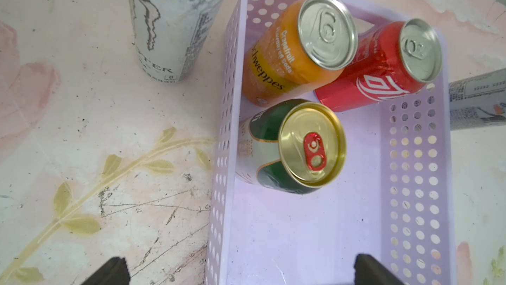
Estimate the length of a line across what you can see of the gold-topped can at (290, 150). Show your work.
Physical size ≈ 6.0 cm
Edge pixels: (287, 191), (296, 99)
Apparent size = √((296 − 287)² + (191 − 99)²) = 92 px
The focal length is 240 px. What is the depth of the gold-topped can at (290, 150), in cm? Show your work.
Depth = focal length × physical size ÷ apparent size = 240 × 6.0 ÷ 92 = 15.7 cm
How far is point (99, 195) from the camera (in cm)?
21.6
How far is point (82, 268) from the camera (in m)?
0.206
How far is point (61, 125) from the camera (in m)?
0.211
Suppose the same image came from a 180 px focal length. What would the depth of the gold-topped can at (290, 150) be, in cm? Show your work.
Depth = focal length × physical size ÷ apparent size = 180 × 6.0 ÷ 92 = 11.7 cm
